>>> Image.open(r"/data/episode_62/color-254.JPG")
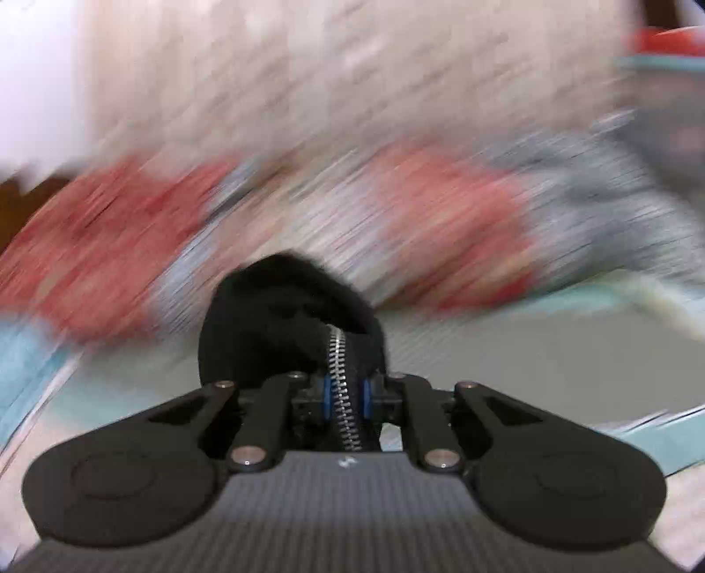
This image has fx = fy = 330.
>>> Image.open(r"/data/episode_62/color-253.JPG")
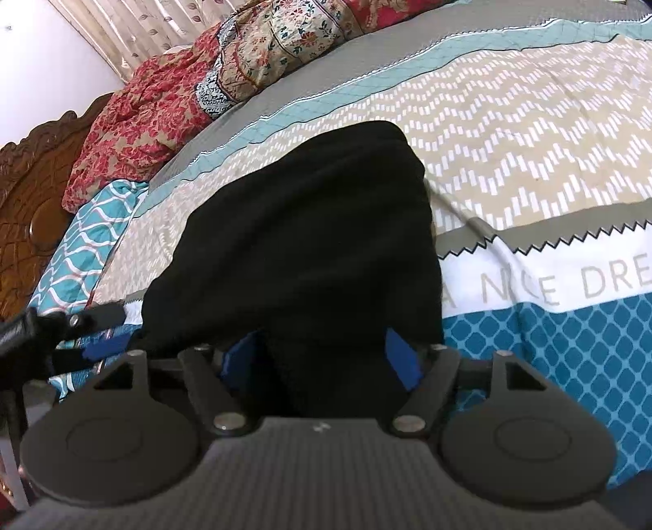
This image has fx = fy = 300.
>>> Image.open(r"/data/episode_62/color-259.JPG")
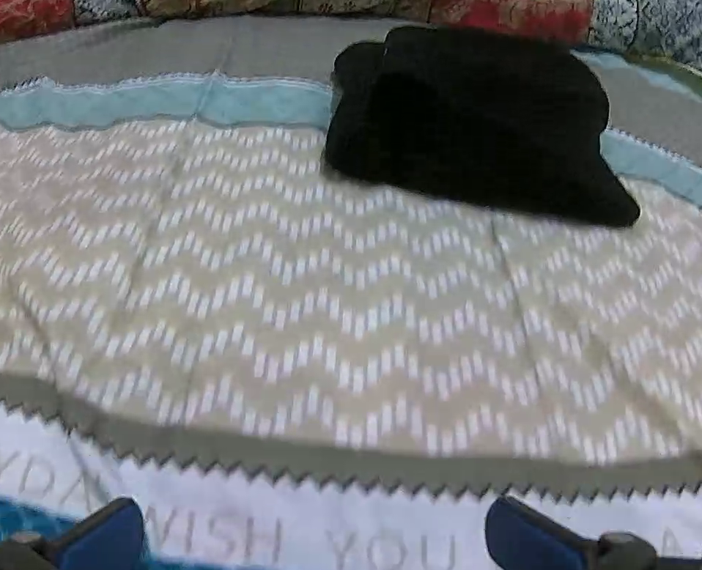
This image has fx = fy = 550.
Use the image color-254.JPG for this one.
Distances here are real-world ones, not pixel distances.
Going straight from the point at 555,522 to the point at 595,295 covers 55.2cm.
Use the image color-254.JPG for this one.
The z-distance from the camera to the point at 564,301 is 45.4cm.
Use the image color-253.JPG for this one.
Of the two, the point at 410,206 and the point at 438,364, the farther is the point at 410,206.
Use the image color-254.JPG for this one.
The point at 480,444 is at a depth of 6.5cm.
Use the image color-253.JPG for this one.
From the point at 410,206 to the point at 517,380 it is 10.0cm.
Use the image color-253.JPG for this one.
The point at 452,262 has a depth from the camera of 15.5cm.
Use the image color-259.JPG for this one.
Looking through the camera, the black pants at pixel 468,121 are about 33.0cm away.
